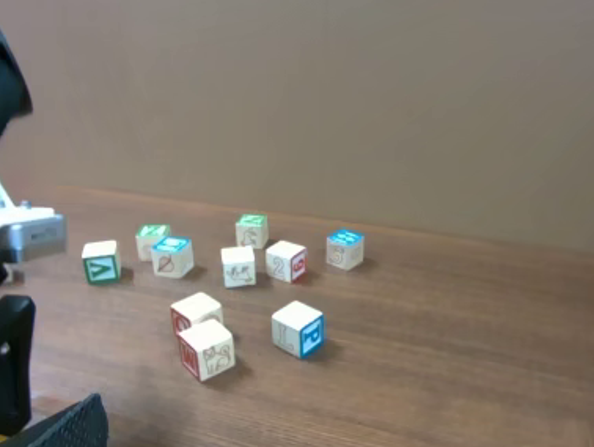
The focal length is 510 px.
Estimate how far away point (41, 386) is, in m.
0.363
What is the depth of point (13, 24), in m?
0.666
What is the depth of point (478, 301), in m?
0.487
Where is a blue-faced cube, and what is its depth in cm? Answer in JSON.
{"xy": [297, 320], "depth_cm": 39.8}
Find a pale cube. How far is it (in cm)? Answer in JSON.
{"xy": [206, 339], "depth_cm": 37.2}
